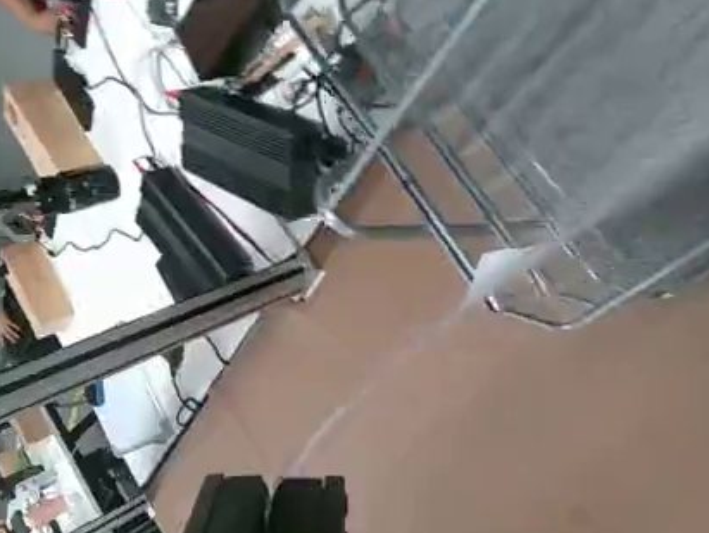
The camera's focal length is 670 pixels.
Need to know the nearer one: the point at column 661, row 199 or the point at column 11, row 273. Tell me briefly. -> I'd say the point at column 661, row 199.
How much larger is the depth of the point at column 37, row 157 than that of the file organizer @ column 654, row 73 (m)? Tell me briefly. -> That's about 0.937 m.
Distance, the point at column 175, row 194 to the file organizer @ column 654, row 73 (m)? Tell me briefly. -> Roughly 0.826 m in a straight line.
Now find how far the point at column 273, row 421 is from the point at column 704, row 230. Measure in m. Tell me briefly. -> Estimated: 0.863 m.
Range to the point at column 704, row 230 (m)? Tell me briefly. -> I'd estimate 0.395 m.
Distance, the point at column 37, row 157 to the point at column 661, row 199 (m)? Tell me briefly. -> I'd say 1.245 m.
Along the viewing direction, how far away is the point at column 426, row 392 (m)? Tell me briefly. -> The camera is 0.832 m from the point at column 426, row 392.
